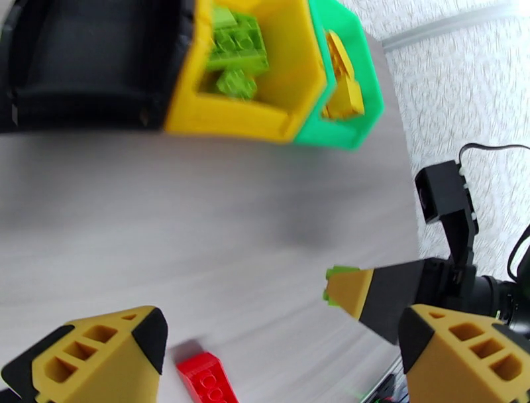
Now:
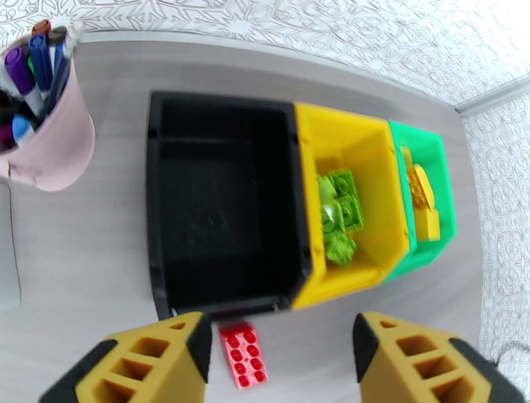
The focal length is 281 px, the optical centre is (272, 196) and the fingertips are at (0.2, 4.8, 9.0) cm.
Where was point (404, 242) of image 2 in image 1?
[320, 73]
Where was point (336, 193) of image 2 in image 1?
[236, 23]
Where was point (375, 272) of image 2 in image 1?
[284, 114]
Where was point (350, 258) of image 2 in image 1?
[249, 97]
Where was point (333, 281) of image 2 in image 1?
[220, 100]
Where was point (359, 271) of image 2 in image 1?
[261, 107]
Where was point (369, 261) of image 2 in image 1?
[276, 105]
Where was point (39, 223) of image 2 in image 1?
out of view
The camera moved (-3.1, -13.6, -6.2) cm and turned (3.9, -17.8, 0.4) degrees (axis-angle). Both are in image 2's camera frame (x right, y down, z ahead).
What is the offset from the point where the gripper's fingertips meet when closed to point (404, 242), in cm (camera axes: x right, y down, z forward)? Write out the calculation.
In image 1: (320, 73)
Lens distortion: too large to triangulate
Depth: about 25.9 cm
Right of the camera: about 13.4 cm
Down from the camera: about 4.7 cm
From the fingertips = (right, down, depth) - fingertips = (13.4, 4.7, 25.9) - (0.2, 4.8, 9.0) = (13.2, -0.1, 16.9) cm
Between the fingers? no
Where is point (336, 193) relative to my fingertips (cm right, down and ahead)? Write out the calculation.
In image 1: (236, 23)
Lens distortion: too large to triangulate
Depth: about 29.8 cm
Right of the camera = (x - centre x) * depth / focal length = (336 - 272) * 29.8 / 281 = 6.8 cm
Down from the camera = (y - centre y) * depth / focal length = (193 - 196) * 29.8 / 281 = -0.3 cm
From the fingertips = (right, down, depth) - fingertips = (6.8, -0.3, 29.8) - (0.2, 4.8, 9.0) = (6.6, -5.1, 20.8) cm
Between the fingers? no
